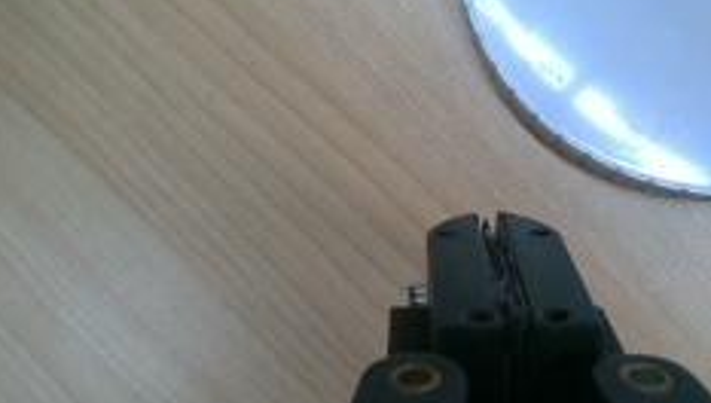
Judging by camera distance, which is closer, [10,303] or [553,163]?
[553,163]

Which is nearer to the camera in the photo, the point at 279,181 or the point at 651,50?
the point at 651,50

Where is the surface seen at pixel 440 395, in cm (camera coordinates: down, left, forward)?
(2.0, -0.9, 6.8)

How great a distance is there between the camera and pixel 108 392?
0.245m

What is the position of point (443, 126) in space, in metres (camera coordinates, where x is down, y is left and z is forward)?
(-0.025, -0.030, 0.219)

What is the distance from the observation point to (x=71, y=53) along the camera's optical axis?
0.253m

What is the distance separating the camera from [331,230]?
0.744ft

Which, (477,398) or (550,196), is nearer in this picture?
(477,398)

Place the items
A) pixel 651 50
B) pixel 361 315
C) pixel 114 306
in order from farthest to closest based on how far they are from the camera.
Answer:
pixel 114 306 > pixel 361 315 > pixel 651 50

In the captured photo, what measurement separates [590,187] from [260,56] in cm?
12.0

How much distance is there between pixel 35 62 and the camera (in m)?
0.257

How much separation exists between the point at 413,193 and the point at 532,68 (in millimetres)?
55

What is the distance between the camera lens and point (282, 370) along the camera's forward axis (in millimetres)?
229

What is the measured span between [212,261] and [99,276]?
1.70 inches

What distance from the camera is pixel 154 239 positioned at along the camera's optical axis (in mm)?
243

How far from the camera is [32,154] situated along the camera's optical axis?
0.256 meters

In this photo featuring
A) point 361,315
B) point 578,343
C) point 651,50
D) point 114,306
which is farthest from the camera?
point 114,306

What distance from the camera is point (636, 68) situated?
7.56 inches

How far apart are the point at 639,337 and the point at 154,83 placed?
18.6cm

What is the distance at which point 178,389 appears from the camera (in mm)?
238

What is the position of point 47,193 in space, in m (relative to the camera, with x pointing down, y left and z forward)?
(-0.002, 0.110, 0.254)

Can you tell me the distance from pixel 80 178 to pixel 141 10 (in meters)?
0.064

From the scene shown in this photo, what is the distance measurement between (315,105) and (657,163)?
0.112 metres
